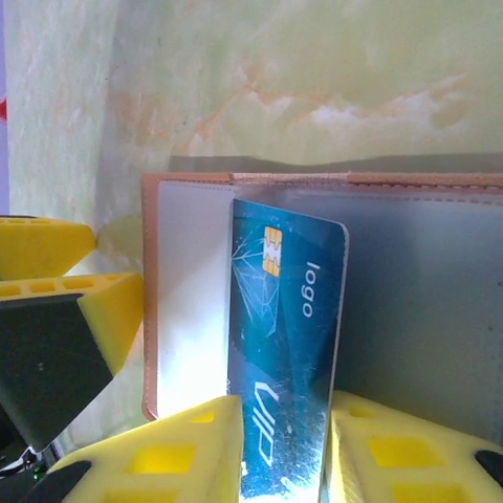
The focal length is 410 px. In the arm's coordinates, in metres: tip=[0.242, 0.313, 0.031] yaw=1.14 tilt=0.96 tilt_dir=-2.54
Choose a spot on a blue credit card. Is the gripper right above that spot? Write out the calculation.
Blue credit card: at (287, 314)
Where the gripper would land: (282, 411)
Gap right in the picture ≈ 0.003 m
Gap up in the picture ≈ 0.022 m
Picture right, in the arm's axes = (cos(yaw), sin(yaw)) = (cos(1.14), sin(1.14)) = (0.418, 0.909)
Picture up, in the arm's axes = (-sin(yaw), cos(yaw)) = (-0.909, 0.418)
Move = gap right × picture right + gap up × picture up = 0.003 × (0.418, 0.909) + 0.022 × (-0.909, 0.418) = (-0.019, 0.012) m
New position = tip + move = (0.242, 0.313) + (-0.019, 0.012) = (0.223, 0.325) m
Distance to move = √((-0.019)² + 0.012²) = 0.022 m
Lined up (within 0.02 m)? 0.022 ≥ 0.02, so no
